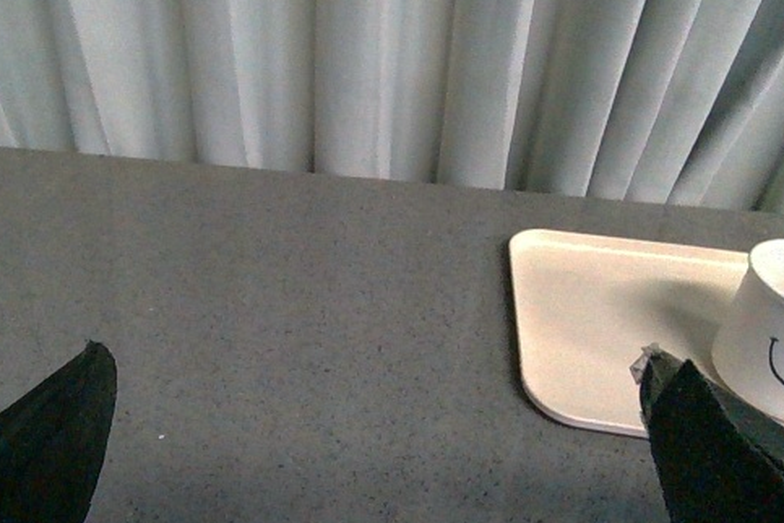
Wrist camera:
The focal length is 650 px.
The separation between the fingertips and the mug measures 37.0 centimeters.
